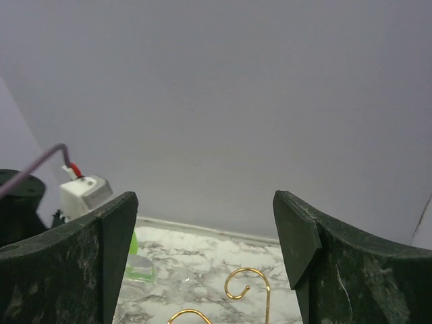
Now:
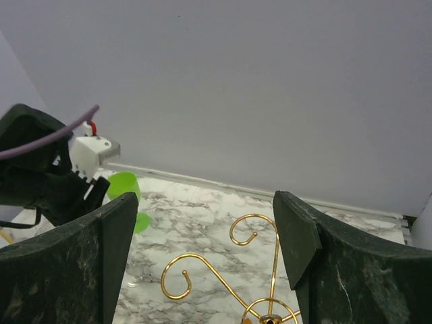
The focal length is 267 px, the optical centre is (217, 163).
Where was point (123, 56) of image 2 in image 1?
[122, 116]
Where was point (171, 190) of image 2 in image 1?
[167, 238]
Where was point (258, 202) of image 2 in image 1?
[252, 248]
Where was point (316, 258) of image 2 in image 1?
on the gripper
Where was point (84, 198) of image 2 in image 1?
hidden
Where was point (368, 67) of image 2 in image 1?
[341, 124]
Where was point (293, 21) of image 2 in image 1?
[273, 88]
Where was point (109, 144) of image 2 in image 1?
moved
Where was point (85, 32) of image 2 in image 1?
[88, 97]
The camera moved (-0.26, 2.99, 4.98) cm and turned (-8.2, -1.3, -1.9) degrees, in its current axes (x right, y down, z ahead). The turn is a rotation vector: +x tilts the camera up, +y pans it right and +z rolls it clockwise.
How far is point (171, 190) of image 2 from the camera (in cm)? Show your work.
Match in image 1: (167, 238)
Lens distortion: small
With the camera's turn undone = (167, 238) rotated by (8.2, 1.3, 1.9) degrees = (173, 196)
Shift in y = 196 - 190 = 6 px, too small to triangulate
Depth by eye ~ 86.8 cm
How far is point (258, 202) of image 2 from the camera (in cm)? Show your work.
Match in image 1: (252, 248)
Lens distortion: small
With the camera's turn undone = (252, 248) rotated by (8.2, 1.3, 1.9) degrees = (255, 209)
Shift in y = 209 - 202 = 7 px, too small to triangulate
Depth by eye ~ 79.8 cm
